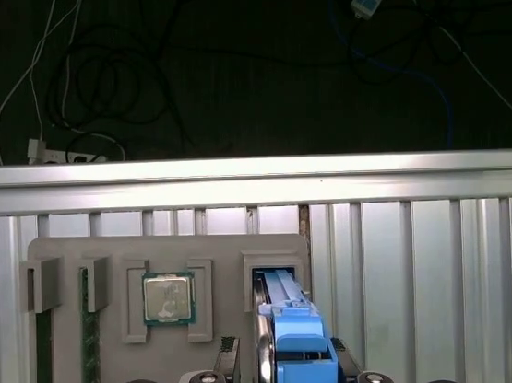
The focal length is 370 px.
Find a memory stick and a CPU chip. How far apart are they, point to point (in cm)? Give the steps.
Memory stick: pixel (86, 326), depth ≈ 24.4 cm
CPU chip: pixel (169, 298), depth ≈ 25.6 cm
Offset in the image plane ≈ 5.5 cm
Depth offset = 25.6 − 24.4 = 1.2 cm
Total distance = √(offset in the image plane² + depth offset²) = √(5.5² + 1.2²) = 5.6 cm
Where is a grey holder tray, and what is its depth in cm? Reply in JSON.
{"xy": [217, 253], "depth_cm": 26.9}
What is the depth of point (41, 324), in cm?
25.4
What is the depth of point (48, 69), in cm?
108.9
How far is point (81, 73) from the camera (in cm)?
108.9
